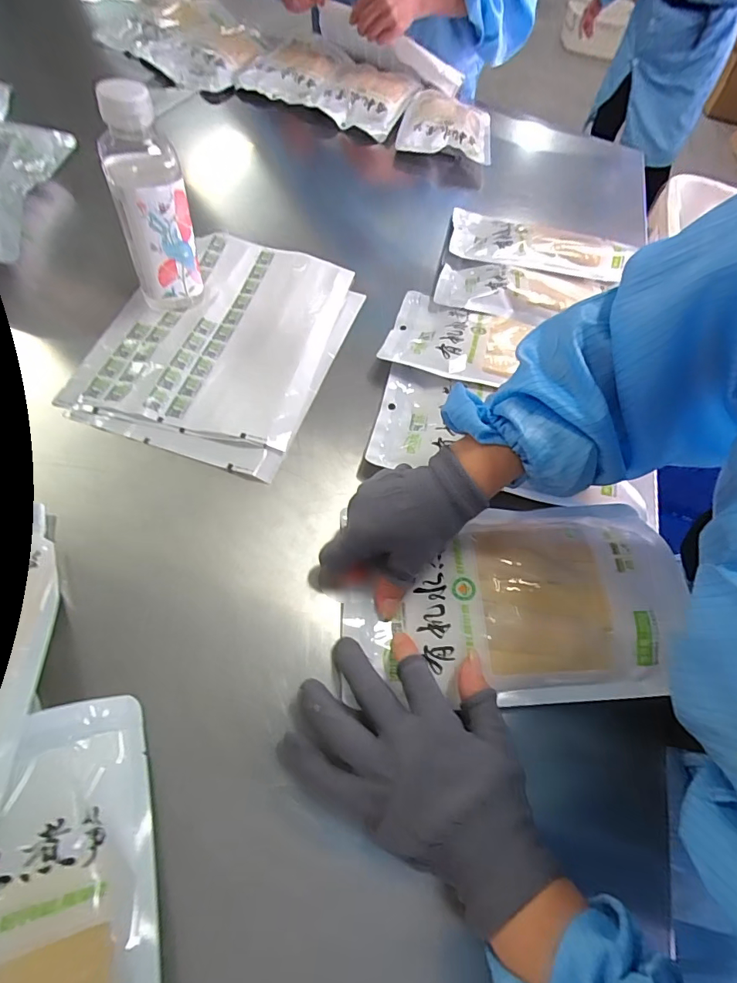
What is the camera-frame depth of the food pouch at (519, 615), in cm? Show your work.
Opposite edges: (340, 613), (687, 598)
Real size across the view ≈ 26.5 cm
Apparent size = √((687 − 340)² + (613 − 598)²) = 347 px
Focal length ≈ 460 px
Depth = focal length × real size / apparent size = 460 × 26.5 / 347 = 35.1 cm
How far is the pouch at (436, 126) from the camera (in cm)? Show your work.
Opposite edges: (396, 134), (491, 150)
Real size across the view ≈ 17.2 cm
Apparent size = √((491 − 396)² + (150 − 134)²) = 96 px
Depth = focal length × real size / apparent size = 460 × 17.2 / 96 = 82.4 cm
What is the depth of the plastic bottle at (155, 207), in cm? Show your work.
Opposite edges: (110, 79), (183, 308)
Real size across the view ≈ 22.6 cm
Apparent size = √((183 − 110)² + (308 − 79)²) = 240 px
Depth = focal length × real size / apparent size = 460 × 22.6 / 240 = 43.3 cm
